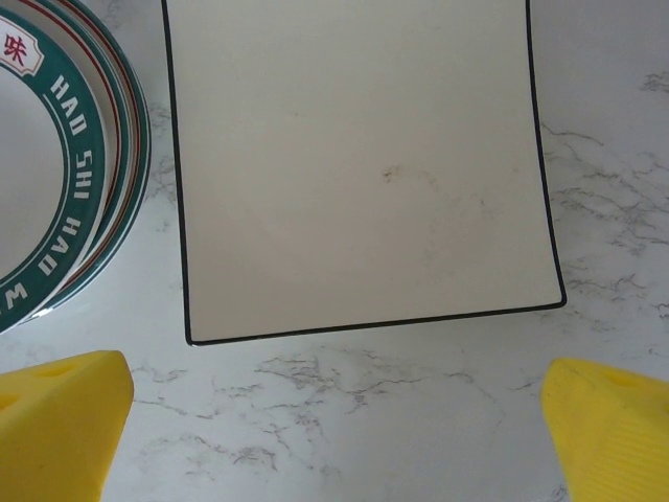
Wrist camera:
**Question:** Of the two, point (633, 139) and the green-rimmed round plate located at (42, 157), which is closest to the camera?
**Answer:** The green-rimmed round plate located at (42, 157), by the look of it.

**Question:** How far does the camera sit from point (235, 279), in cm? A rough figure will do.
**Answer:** Close to 24 centimeters.

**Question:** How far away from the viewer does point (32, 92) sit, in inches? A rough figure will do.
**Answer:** Roughly 8 inches from the viewpoint.

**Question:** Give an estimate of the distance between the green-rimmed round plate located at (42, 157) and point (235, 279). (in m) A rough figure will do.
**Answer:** Roughly 0.12 meters in a straight line.

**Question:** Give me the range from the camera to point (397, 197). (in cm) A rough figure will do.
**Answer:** The depth is 25 centimeters.

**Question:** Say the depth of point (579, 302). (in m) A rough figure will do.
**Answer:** I'd estimate 0.26 meters.

